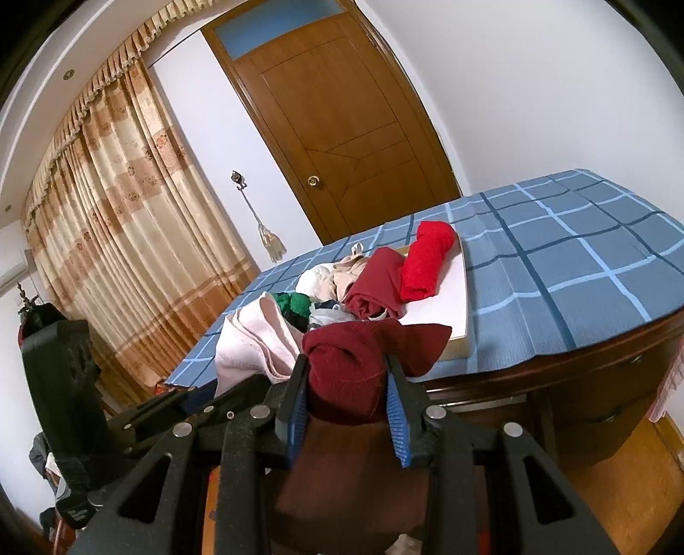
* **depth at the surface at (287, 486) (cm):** 34.6
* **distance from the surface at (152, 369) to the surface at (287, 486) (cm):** 222.1
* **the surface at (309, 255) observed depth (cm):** 83.5
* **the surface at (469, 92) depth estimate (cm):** 78.9
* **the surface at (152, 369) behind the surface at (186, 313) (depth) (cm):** 24.3
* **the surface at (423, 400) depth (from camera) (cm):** 8.5
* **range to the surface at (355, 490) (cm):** 30.5
